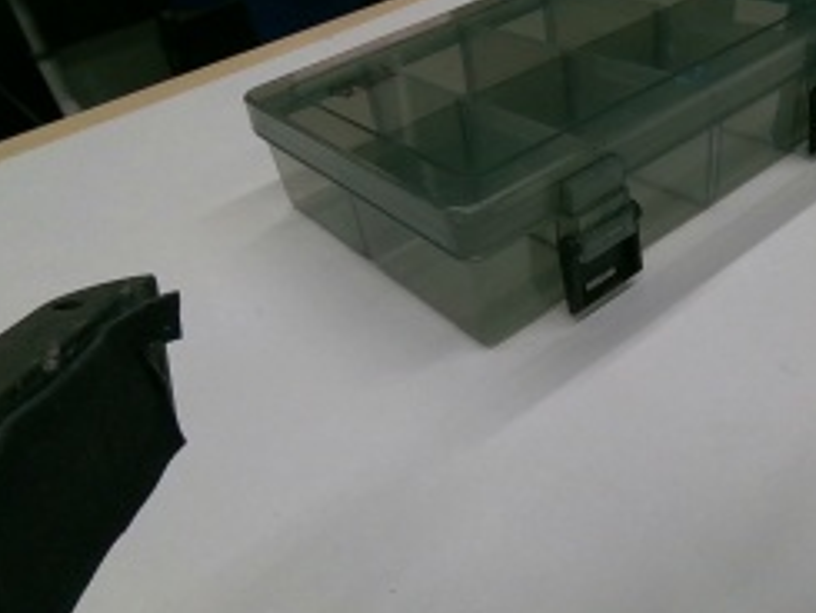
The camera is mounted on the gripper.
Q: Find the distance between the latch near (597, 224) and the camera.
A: 0.193 meters
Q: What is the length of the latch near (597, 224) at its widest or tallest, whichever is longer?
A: 0.038 meters
